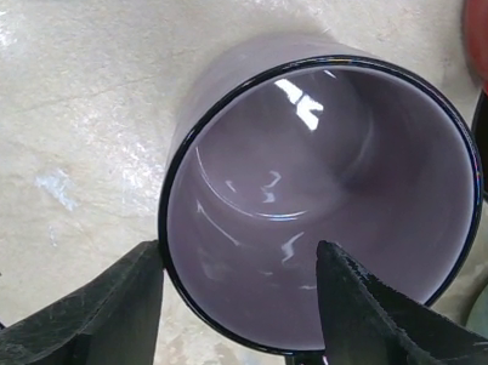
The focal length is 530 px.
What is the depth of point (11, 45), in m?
0.198
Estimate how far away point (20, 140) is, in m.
0.212
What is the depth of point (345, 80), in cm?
20.7
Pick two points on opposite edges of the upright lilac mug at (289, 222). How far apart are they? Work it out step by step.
True size ≈ 8.7 cm
Opposite edges: (208, 323), (411, 72)
Size in the image = √((411 - 208)² + (323 - 72)²) = 323 px
